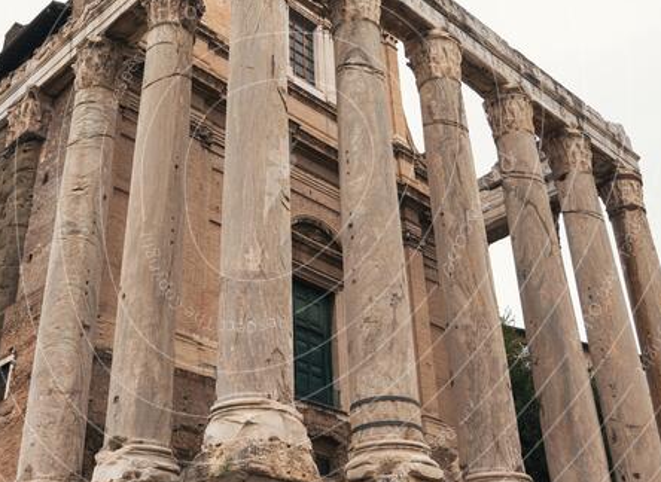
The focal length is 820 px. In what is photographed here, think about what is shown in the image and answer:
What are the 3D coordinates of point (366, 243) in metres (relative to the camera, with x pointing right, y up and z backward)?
(0.41, -0.02, -9.50)

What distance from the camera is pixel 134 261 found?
32.4 feet

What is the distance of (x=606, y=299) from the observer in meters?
13.6

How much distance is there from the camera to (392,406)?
8.53m

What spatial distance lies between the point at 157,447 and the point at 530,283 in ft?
20.9

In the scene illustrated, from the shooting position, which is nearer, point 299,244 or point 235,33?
point 235,33

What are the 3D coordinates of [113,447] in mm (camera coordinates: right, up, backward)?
(-2305, -2191, -8695)

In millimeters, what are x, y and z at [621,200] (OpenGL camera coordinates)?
(5596, 800, -16247)

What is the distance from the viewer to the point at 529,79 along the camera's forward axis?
49.2ft

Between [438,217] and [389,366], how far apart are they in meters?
3.59

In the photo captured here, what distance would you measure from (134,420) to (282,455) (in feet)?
7.65

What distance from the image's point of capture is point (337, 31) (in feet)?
37.4

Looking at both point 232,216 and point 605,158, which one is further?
point 605,158

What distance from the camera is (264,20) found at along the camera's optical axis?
31.5 feet

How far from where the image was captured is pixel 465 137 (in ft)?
40.6

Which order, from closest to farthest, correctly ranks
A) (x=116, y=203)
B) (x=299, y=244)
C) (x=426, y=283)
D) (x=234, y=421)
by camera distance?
(x=234, y=421), (x=116, y=203), (x=299, y=244), (x=426, y=283)

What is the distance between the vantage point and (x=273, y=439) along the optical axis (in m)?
7.27

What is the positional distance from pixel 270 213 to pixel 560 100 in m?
8.57

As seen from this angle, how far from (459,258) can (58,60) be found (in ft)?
25.5

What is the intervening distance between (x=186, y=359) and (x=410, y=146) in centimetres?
884

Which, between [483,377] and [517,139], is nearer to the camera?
[483,377]

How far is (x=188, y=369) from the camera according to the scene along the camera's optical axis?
36.8 feet

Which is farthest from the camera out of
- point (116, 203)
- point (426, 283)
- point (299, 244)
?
point (426, 283)
